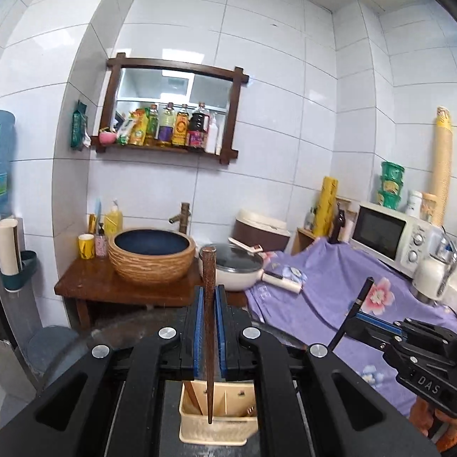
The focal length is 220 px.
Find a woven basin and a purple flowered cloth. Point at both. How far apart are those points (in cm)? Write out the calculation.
Woven basin: pixel (144, 256), depth ≈ 75.0 cm
Purple flowered cloth: pixel (333, 274), depth ≈ 92.0 cm
Gap in the image plane ≈ 84.0 cm
Depth gap = 92.0 - 75.0 = 17.0 cm
Total distance = sqrt(gap in the image plane^2 + depth gap^2) = sqrt(84.0^2 + 17.0^2) = 85.7 cm
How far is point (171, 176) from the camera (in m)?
1.09
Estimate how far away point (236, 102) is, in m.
1.00
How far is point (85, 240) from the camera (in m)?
0.92
